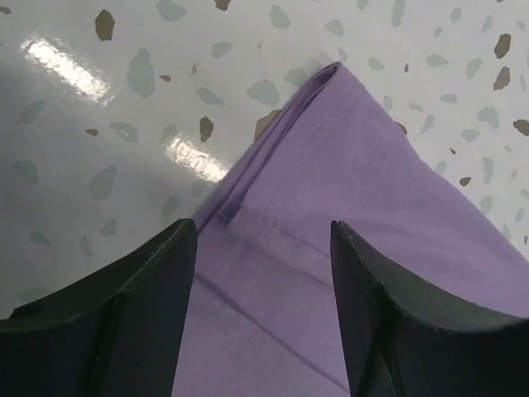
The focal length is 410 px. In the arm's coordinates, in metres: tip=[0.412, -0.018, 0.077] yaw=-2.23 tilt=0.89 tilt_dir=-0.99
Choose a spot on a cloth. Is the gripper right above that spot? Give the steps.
Cloth: at (262, 347)
Spot straight below the gripper: (218, 209)
Offset right in the picture ≈ 0.024 m
Offset up in the picture ≈ -0.077 m
Picture right, in the arm's axes = (cos(yaw), sin(yaw)) = (cos(-2.23), sin(-2.23)) = (-0.612, -0.790)
Picture up, in the arm's axes = (-sin(yaw), cos(yaw)) = (0.790, -0.612)
Move = offset right · picture right + offset up · picture up = 0.024 · (-0.612, -0.790) + (-0.077) · (0.790, -0.612) = (-0.076, 0.028) m
New position = tip + move = (0.412, -0.018) + (-0.076, 0.028) = (0.336, 0.010) m
Length of the move = √((-0.076)² + 0.028²) = 0.081 m
Lined up (within 0.02 m)? 0.081 ≥ 0.02, so no
